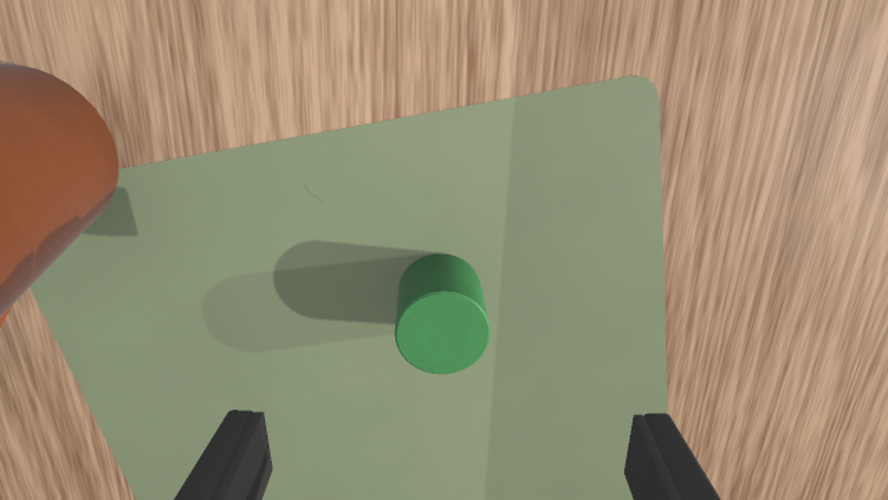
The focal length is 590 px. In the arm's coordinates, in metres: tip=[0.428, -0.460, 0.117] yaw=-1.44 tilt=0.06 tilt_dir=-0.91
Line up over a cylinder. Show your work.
Cylinder: pixel (441, 314)
Going straight down, the gripper lands at: (438, 297)
Gap right in the picture ≈ 0.001 m
Gap up in the picture ≈ -0.006 m
Picture right, in the arm's axes = (cos(yaw), sin(yaw)) = (cos(-1.44), sin(-1.44)) = (0.130, -0.991)
Picture up, in the arm's axes = (-sin(yaw), cos(yaw)) = (0.991, 0.130)
Move = gap right · picture right + gap up · picture up = 0.001 · (0.130, -0.991) + (-0.006) · (0.991, 0.130) = (-0.006, -0.002) m
Goal = tip + move = (0.428, -0.460) + (-0.006, -0.002) = (0.422, -0.462) m
Length of the move = √((-0.006)² + (-0.002)²) = 0.006 m
Lined up before moving (within 0.02 m)? 0.006 < 0.02, so yes
